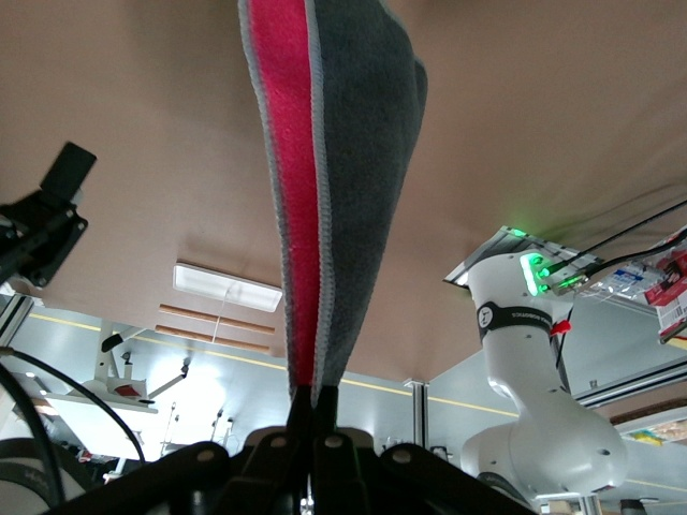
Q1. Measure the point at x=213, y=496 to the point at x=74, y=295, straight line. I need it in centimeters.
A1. They're about 114.1 cm apart.

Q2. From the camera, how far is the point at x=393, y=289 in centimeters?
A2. Somewhere near 90.0 cm.

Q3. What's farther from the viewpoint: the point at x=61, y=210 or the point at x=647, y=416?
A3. The point at x=647, y=416 sits farther back.

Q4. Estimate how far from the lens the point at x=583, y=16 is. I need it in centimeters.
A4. Depth: 43.9 cm.

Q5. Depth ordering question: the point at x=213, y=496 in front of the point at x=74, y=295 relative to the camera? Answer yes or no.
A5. Yes.

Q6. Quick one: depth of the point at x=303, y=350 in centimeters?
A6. It's about 16.1 cm away.

